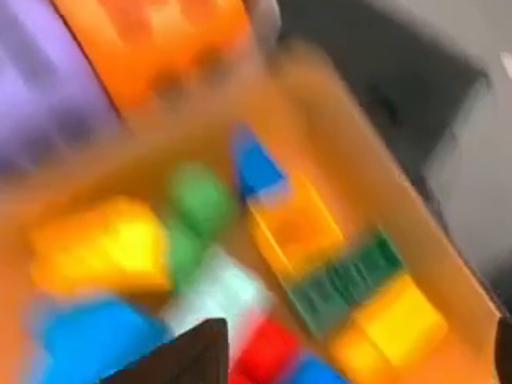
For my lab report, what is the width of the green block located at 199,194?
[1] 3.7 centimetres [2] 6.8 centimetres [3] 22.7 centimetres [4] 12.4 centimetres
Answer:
[1]
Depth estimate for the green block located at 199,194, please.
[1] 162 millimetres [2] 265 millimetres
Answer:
[2]
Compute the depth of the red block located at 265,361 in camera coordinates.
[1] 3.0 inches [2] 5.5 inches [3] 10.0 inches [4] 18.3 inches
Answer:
[3]
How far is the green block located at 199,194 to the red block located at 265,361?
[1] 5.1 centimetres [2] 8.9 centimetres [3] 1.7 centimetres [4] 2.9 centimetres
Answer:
[2]
